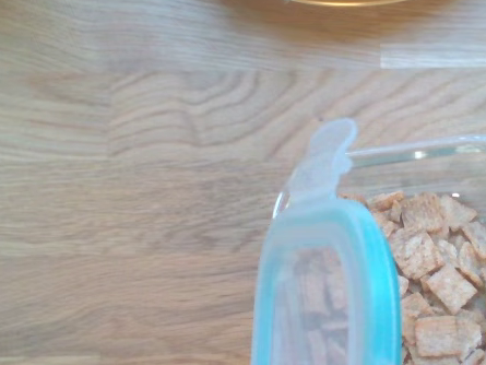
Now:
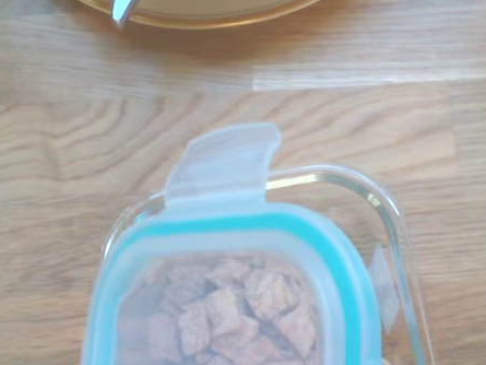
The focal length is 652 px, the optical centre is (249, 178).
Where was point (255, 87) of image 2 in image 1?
[382, 65]
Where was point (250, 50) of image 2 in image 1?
[377, 30]
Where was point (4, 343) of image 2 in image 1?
[151, 297]
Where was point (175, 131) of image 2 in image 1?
[307, 103]
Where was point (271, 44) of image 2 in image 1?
[397, 24]
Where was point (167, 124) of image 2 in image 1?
[300, 96]
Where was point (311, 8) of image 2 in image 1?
out of view
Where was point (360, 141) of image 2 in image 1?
[483, 119]
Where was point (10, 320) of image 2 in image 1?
[156, 276]
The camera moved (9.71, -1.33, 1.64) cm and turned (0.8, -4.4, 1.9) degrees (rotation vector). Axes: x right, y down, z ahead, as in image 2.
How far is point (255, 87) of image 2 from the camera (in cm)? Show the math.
Same point in image 1: (382, 65)
Lens distortion: small
Without the rotation = (382, 65) rotated by (-0.8, 4.4, -1.9) degrees = (431, 67)
Shift in x = 431 - 255 = 176 px
Pixels from centre = 431 - 249 = 182 px
Depth = (focal length · move right - pixels from centre · move ahead) / shift = (652 · 9.71 - 182 · 1.64) / 176 = (6330.92 - 298.48) / 176 = 6032.44 / 176 = 34.3 cm
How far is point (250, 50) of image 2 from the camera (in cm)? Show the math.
Same point in image 1: (377, 30)
Lens distortion: small
Without the rotation = (377, 30) rotated by (-0.8, 4.4, -1.9) degrees = (424, 32)
Shift in x = 424 - 250 = 174 px
Pixels from centre = 424 - 249 = 175 px
Depth = (focal length · move right - pixels from centre · move ahead) / shift = (652 · 9.71 - 175 · 1.64) / 174 = (6330.92 - 287) / 174 = 6043.92 / 174 = 34.7 cm
